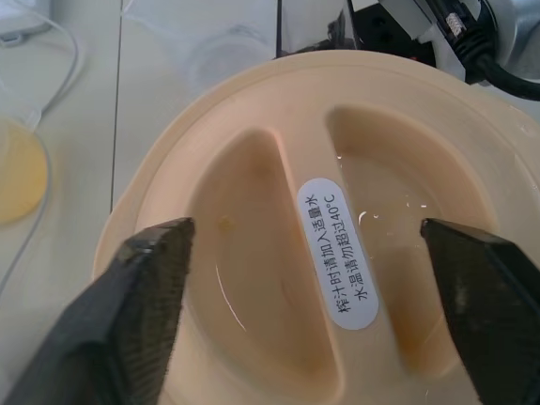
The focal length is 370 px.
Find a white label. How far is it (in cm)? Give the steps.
Pixel: (340, 261)
Edges: (316, 179), (359, 328)
Size in pixels = sqrt((359 - 316)**2 + (328 - 179)**2) = 155 px
True size ~ 4.1 cm
Distance = focal length * true size / size in pixels = 370 * 4.1 / 155 = 9.8 cm
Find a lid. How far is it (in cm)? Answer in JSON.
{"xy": [316, 150], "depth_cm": 11.0}
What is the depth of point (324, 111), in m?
0.116
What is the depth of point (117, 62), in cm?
35.9
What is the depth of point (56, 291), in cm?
29.4
